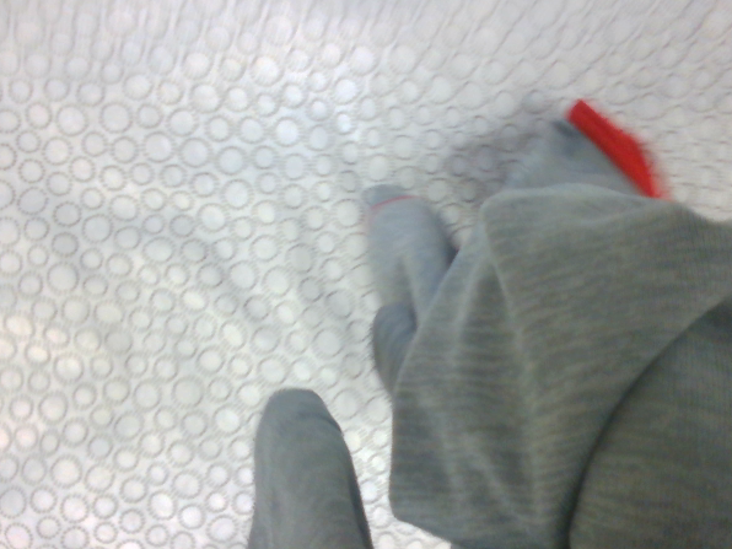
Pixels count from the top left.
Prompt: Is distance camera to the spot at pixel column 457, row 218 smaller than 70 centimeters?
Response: Yes

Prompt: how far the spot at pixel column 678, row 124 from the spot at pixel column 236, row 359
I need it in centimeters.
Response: ~26 centimeters

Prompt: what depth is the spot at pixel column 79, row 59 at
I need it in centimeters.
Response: ~38 centimeters

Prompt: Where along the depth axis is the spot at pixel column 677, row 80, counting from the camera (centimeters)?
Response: ~38 centimeters

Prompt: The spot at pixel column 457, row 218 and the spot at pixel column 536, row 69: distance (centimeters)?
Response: ~9 centimeters

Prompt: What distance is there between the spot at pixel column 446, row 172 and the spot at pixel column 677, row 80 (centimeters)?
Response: ~13 centimeters

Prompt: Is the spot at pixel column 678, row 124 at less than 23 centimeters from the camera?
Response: No

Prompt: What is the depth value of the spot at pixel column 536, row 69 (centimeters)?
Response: ~38 centimeters

